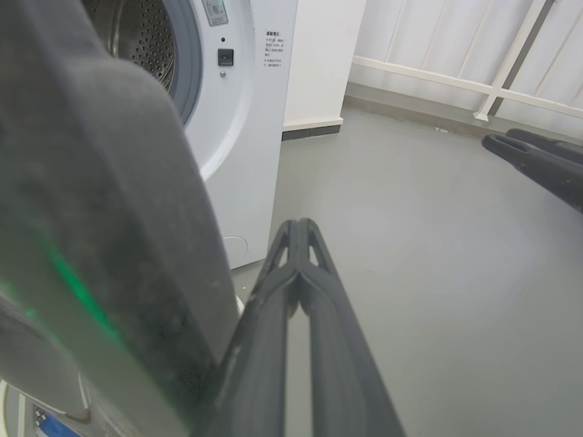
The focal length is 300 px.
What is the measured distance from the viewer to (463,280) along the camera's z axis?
78.8cm

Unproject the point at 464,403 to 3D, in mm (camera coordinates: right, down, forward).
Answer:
(335, 360, 560)

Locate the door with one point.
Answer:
[99,213]

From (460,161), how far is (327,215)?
30.80 inches

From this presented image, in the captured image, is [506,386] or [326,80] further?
[326,80]

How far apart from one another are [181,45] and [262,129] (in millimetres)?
166

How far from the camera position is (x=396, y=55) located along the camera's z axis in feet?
5.228

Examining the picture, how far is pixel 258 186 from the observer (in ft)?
1.894

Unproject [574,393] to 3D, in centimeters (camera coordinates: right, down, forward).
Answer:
(60.2, 37.5, 58.8)

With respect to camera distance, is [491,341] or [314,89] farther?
[314,89]

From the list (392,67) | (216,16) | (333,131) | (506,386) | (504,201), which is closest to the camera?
(216,16)

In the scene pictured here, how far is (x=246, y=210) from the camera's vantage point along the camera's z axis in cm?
60.7

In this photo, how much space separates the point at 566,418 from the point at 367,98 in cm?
153.3

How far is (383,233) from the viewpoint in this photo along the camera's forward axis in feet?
2.908

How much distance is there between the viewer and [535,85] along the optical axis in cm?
135.3

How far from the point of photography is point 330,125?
1.317m

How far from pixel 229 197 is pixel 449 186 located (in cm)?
92.8

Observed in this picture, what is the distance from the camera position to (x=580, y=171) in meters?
0.152
